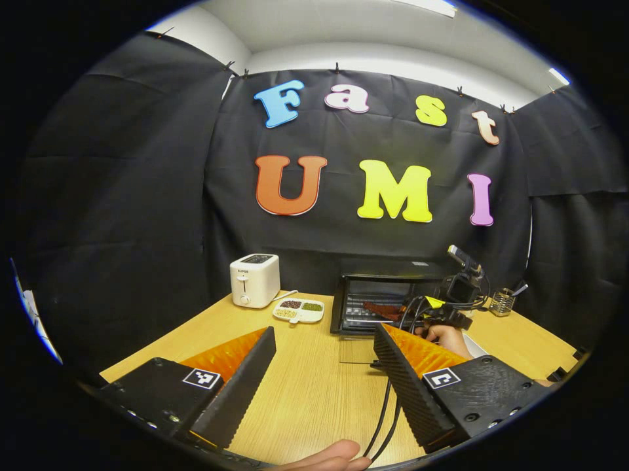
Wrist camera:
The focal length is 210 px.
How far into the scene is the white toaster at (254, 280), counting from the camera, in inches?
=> 22.5in.
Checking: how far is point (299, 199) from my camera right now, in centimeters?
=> 81.5cm.
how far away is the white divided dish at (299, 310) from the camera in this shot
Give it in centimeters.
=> 58.4cm.
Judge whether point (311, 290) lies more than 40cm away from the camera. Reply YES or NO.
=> YES.
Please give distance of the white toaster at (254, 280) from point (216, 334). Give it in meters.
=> 0.210m.
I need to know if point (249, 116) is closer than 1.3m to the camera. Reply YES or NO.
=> YES.
